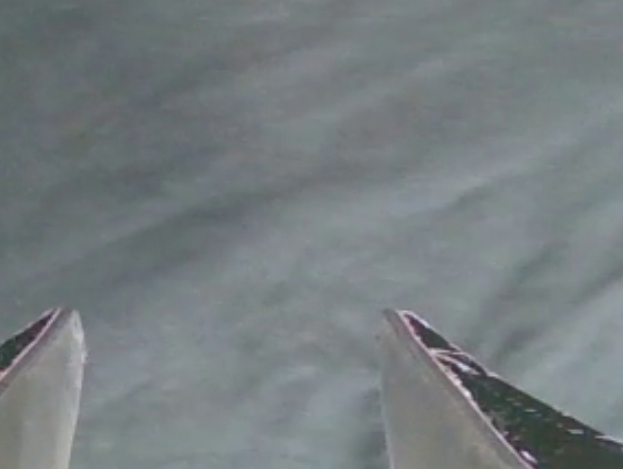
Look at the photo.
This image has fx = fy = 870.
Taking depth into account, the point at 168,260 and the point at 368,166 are 5.0 centimetres apart.
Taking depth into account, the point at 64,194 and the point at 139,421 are 6.3 centimetres apart.
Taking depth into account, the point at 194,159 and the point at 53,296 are 4.4 centimetres apart.
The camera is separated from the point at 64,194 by 17.6 centimetres.
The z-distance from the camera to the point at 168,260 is 19.4 centimetres.
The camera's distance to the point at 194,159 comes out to 18.2 centimetres.
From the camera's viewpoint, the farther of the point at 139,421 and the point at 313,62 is the point at 139,421.
